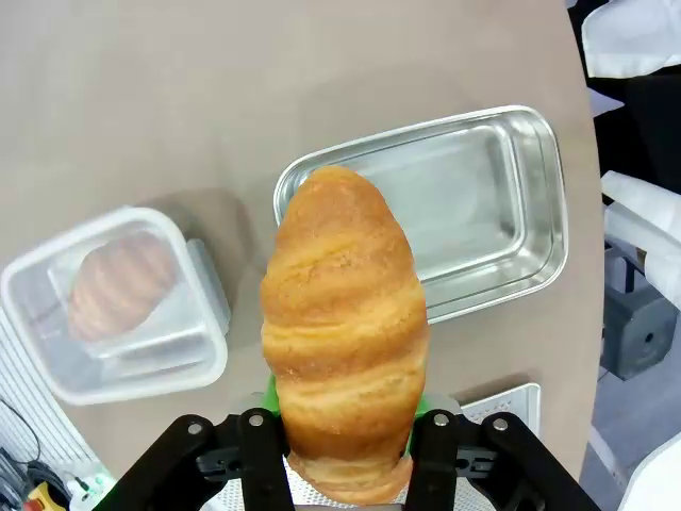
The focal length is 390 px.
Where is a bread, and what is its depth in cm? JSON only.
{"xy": [344, 342], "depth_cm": 9.6}
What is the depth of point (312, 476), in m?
0.106
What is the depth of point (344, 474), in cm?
10.2
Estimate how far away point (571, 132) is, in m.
0.264
